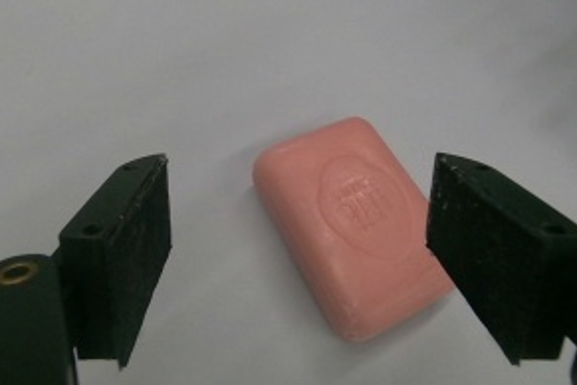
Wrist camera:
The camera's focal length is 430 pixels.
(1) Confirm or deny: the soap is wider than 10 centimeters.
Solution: no
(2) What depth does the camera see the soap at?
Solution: Looks like 15.3 centimeters.
